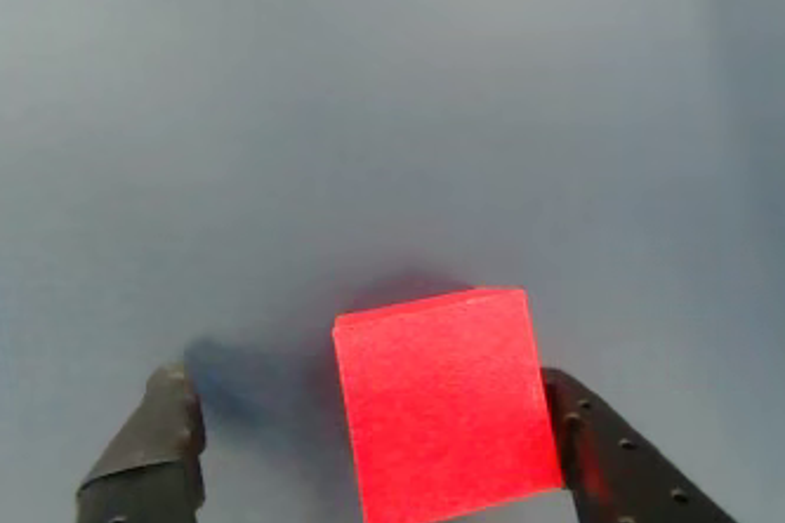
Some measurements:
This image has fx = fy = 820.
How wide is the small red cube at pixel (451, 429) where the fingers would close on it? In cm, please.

3.2

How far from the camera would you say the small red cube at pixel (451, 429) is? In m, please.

0.130

